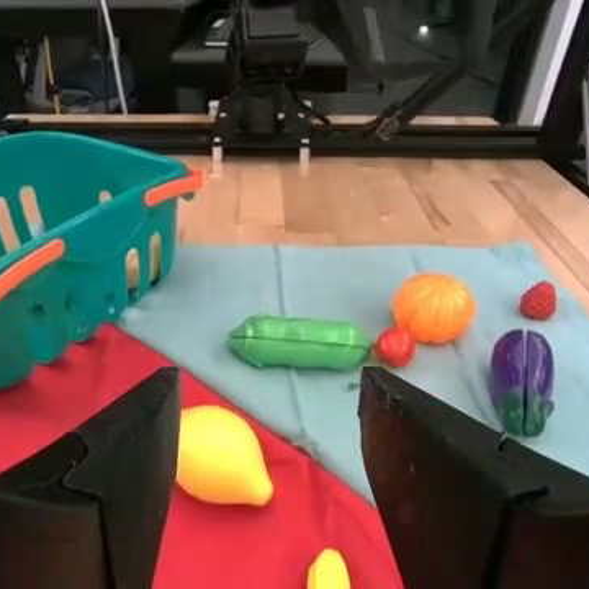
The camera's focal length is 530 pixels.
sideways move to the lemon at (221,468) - Left: 1.2 centimetres
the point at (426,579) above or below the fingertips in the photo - Below
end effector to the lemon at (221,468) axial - 10.4 centimetres
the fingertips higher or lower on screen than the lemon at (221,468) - Higher
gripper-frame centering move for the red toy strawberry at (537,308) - Right: 21.1 centimetres, down: 7.7 centimetres
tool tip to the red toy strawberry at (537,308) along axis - 25.2 centimetres
